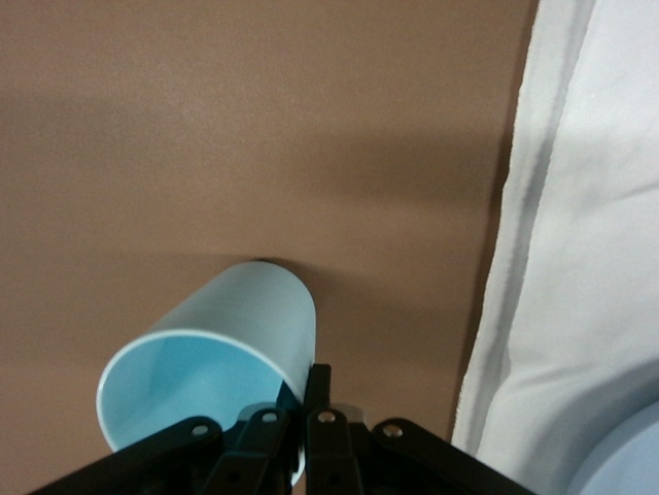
Depth comparison of the surface at (449,220) and the blue cup at (237,331): the farther is the surface at (449,220).
Measured from the camera, the surface at (581,382) is 0.215 meters away.
Along the camera's viewing axis, the surface at (228,439) is 0.115 meters out.
The z-distance from the camera to the surface at (607,22) is 0.170 meters.
The real-world distance between the blue cup at (237,331) and the surface at (193,381) is approximately 0.068 meters.
The surface at (607,22) and the surface at (581,382) sit about 0.176 meters from each other.
